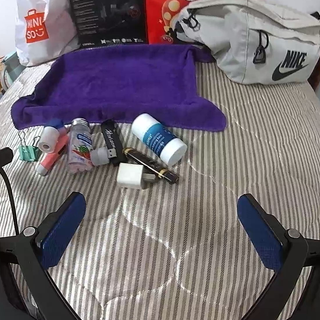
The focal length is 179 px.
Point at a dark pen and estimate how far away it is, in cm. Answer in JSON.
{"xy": [151, 166], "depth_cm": 21.9}
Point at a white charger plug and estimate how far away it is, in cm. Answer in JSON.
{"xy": [131, 176], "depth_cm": 20.4}
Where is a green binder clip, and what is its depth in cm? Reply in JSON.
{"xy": [28, 152], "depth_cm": 24.1}
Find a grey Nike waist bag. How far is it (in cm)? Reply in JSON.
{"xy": [259, 38], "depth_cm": 24.4}
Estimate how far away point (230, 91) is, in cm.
32.2
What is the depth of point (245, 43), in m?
0.26
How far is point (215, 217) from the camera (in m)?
0.20
